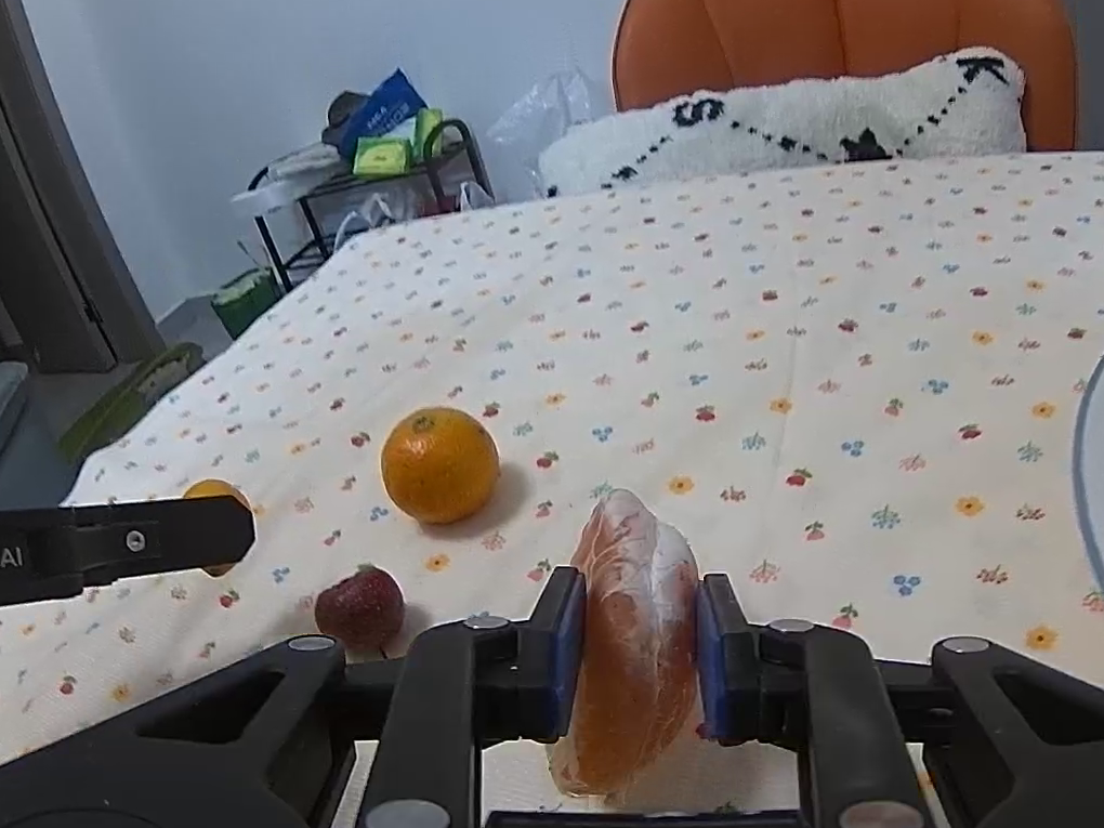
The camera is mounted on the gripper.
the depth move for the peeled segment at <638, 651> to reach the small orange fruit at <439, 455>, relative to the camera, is farther
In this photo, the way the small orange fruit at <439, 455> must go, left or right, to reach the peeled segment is right.
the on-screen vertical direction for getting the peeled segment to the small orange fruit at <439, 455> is up
